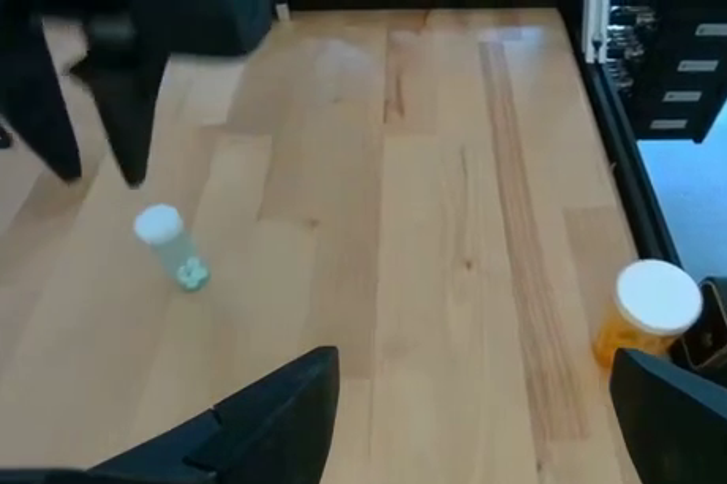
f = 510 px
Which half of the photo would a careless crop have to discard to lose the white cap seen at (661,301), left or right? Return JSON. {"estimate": "right"}
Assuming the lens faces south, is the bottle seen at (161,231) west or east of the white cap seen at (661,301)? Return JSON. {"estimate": "east"}
